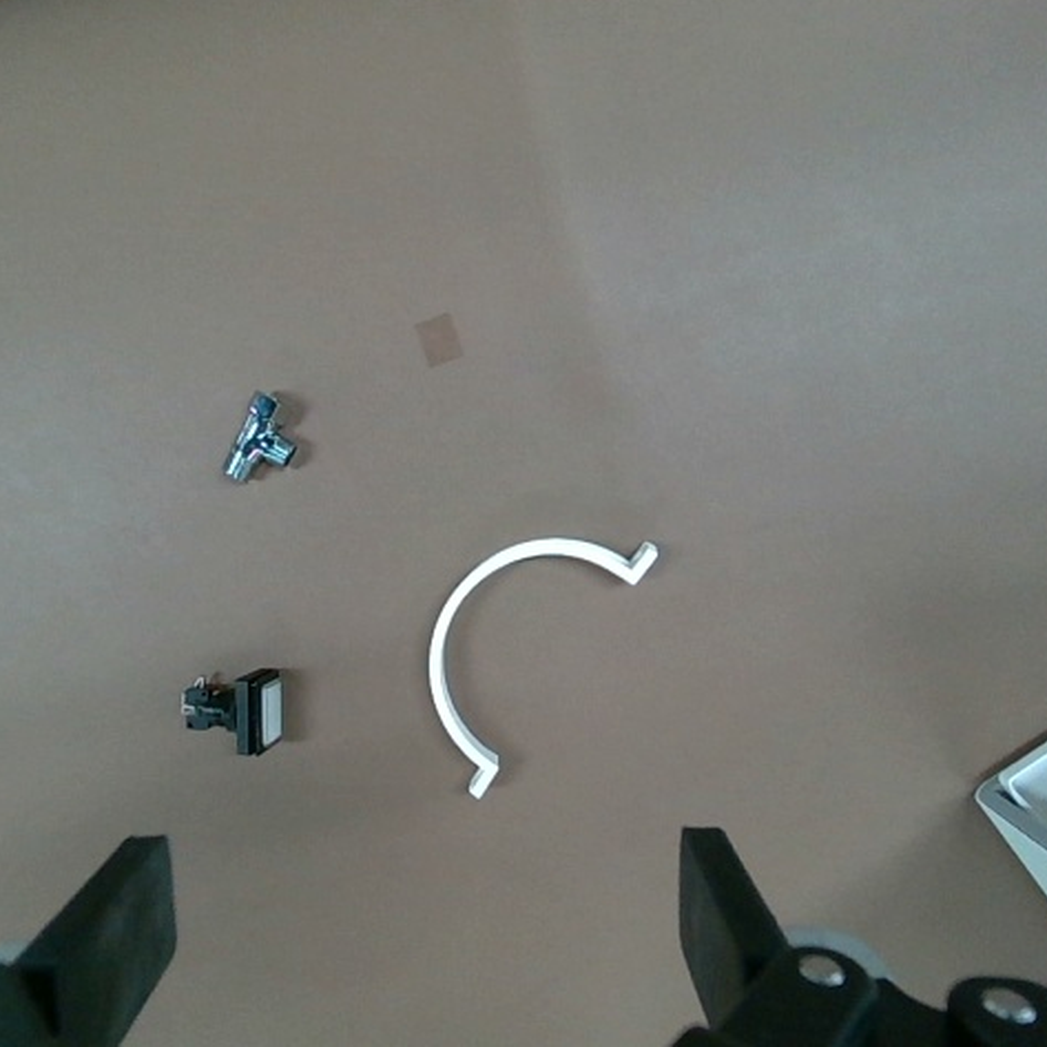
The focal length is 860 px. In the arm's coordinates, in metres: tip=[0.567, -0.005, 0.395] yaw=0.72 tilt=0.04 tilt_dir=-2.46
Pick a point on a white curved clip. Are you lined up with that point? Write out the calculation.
White curved clip: pixel (634, 569)
Where the gripper would land: (496, 569)
Offset right in the image ~ 0.086 m
Offset up in the image ~ 0.000 m
Image right, in the arm's axes = (cos(yaw), sin(yaw)) = (cos(0.72), sin(0.72)) = (0.752, 0.659)
Image up, in the arm's axes = (-sin(yaw), cos(yaw)) = (-0.659, 0.752)
Move = offset right * image right + offset up * image up = 0.086 * (0.752, 0.659) + 0.000 * (-0.659, 0.752) = (0.065, 0.057) m
Goal = tip + move = (0.567, -0.005) + (0.065, 0.057) = (0.632, 0.052) m
Distance to move = sqrt(0.065**2 + 0.057**2) = 0.086 m
Lined up (within 0.02 m)? 0.086 >= 0.02, so no
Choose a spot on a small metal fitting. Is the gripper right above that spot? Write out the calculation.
Small metal fitting: pixel (260, 443)
Where the gripper would land: (496, 569)
Offset right in the image ~ -0.149 m
Offset up in the image ~ 0.083 m
Image right, in the arm's axes = (cos(yaw), sin(yaw)) = (cos(0.72), sin(0.72)) = (0.752, 0.659)
Image up, in the arm's axes = (-sin(yaw), cos(yaw)) = (-0.659, 0.752)
Move = offset right * image right + offset up * image up = -0.149 * (0.752, 0.659) + 0.083 * (-0.659, 0.752) = (-0.167, -0.036) m
Goal = tip + move = (0.567, -0.005) + (-0.167, -0.036) = (0.400, -0.041) m
Distance to move = sqrt((-0.167)**2 + (-0.036)**2) = 0.171 m
Lined up (within 0.02 m)? 0.171 >= 0.02, so no
